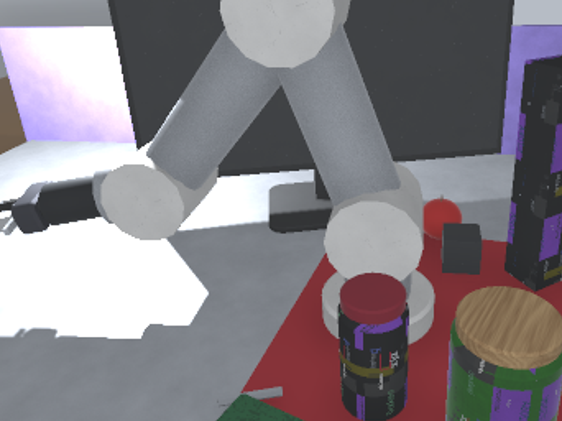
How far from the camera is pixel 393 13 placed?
0.75 meters

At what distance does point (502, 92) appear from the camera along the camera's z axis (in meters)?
0.81

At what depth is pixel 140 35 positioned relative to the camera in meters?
0.76

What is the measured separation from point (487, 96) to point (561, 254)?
12.25 inches

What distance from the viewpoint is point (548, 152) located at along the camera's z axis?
550 millimetres

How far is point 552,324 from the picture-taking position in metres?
0.38

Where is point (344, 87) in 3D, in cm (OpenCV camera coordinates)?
(6.1, -11.8, 48.3)

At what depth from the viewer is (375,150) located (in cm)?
51.1

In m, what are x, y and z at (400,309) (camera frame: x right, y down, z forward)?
(0.104, 0.085, 0.445)

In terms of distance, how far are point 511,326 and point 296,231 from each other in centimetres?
47.2

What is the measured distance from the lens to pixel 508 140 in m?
1.02

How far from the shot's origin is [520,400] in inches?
14.52

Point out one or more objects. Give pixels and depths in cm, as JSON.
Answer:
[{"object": "block", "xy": [460, 249], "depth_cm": 66.5}, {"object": "jar", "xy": [373, 346], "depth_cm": 45.0}]
